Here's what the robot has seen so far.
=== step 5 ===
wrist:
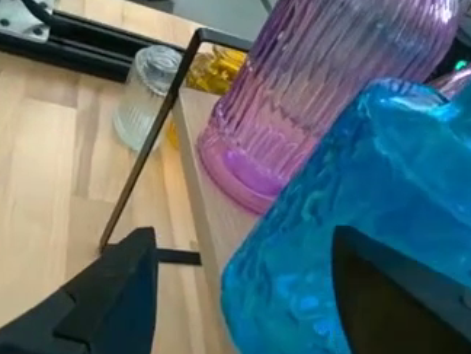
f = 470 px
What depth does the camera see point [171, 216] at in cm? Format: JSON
{"value_cm": 37.8}

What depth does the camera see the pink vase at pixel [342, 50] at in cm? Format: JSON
{"value_cm": 15.8}

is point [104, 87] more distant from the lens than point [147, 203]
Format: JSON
{"value": true}

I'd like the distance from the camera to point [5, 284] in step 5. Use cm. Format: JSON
{"value_cm": 27.6}

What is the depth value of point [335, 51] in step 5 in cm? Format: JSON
{"value_cm": 15.8}

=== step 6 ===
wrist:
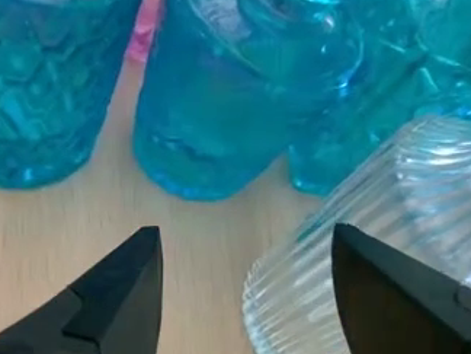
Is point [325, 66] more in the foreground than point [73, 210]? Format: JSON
{"value": true}

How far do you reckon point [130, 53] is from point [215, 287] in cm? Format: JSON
{"value_cm": 11.5}

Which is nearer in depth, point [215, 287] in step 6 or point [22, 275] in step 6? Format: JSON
{"value": "point [22, 275] in step 6"}

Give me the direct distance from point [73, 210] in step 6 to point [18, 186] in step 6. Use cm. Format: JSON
{"value_cm": 2.1}

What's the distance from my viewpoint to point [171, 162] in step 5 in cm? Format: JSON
{"value_cm": 42.4}

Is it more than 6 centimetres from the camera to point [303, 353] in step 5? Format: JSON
{"value": true}

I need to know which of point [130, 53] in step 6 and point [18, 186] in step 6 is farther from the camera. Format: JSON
{"value": "point [130, 53] in step 6"}

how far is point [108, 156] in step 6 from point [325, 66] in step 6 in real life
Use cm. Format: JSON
{"value_cm": 9.1}

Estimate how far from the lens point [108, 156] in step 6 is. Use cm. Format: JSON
{"value_cm": 18.4}

